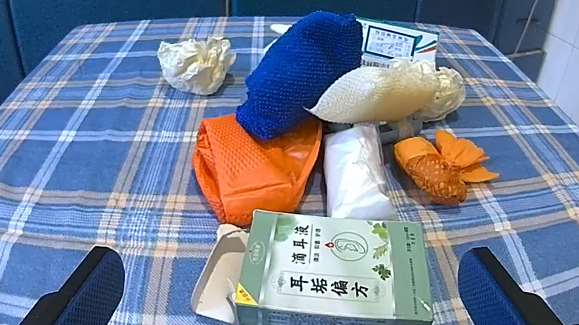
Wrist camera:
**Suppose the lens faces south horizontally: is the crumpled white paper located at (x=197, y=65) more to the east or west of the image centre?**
east

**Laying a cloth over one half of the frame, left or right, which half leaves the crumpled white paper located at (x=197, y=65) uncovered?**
right

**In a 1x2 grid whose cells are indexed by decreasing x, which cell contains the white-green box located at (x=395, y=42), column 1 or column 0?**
column 0

